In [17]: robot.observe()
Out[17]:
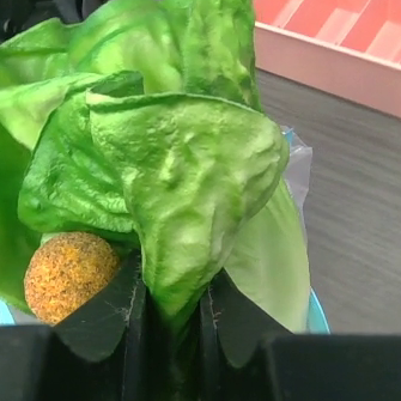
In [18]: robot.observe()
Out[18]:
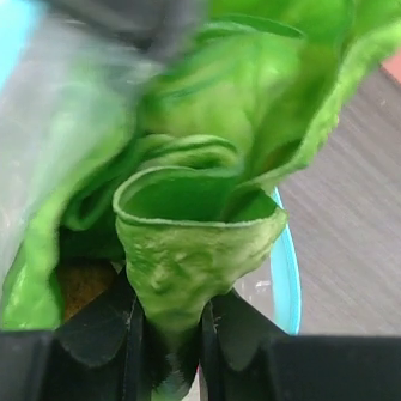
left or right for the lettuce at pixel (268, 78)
right
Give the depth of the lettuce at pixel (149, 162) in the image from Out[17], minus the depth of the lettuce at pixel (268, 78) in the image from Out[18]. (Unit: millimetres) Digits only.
-27
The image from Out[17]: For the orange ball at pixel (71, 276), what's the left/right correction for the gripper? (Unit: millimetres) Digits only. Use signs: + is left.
+27
